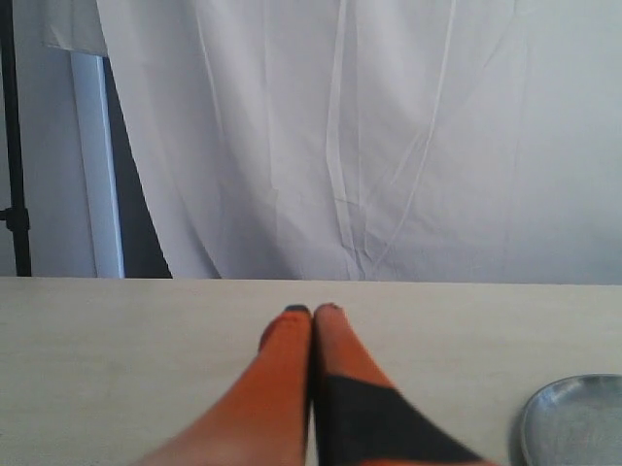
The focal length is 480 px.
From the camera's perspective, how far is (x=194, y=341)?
22.12 inches

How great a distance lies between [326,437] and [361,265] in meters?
0.796

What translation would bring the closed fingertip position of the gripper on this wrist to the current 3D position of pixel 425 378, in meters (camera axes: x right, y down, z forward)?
(0.118, 0.141, 0.380)

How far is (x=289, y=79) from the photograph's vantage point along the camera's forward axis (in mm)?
765

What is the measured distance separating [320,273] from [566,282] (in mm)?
443

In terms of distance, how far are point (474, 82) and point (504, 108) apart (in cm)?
6.7

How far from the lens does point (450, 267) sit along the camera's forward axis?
0.866 meters

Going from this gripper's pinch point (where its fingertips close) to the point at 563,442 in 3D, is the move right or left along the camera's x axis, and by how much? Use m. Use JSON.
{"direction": "right", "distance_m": 0.215}

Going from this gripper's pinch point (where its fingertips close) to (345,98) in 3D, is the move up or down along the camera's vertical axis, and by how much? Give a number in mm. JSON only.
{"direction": "up", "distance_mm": 215}

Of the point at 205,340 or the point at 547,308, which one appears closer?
the point at 205,340

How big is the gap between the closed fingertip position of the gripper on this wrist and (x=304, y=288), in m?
0.585

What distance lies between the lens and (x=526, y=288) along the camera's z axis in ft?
2.358

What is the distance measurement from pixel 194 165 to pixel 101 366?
15.28 inches

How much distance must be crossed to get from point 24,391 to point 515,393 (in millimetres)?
481

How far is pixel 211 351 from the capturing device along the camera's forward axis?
540 mm

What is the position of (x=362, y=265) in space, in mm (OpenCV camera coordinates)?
(96, 97, 866)

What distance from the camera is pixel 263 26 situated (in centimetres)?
74.0

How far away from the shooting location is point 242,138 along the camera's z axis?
0.790 metres

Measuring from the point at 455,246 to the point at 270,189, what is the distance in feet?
1.123

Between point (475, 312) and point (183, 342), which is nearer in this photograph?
point (183, 342)

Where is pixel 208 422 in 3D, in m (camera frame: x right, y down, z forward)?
(-0.014, 0.030, 0.068)

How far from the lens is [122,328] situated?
23.04 inches

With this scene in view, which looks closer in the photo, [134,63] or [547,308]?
[547,308]

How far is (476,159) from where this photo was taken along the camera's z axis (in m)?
0.803

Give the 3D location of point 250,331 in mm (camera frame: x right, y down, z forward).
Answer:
(-72, 146, 583)

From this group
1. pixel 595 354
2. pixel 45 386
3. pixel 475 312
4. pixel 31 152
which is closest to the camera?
pixel 45 386

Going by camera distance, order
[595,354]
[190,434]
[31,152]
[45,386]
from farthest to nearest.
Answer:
[31,152] > [595,354] > [45,386] > [190,434]
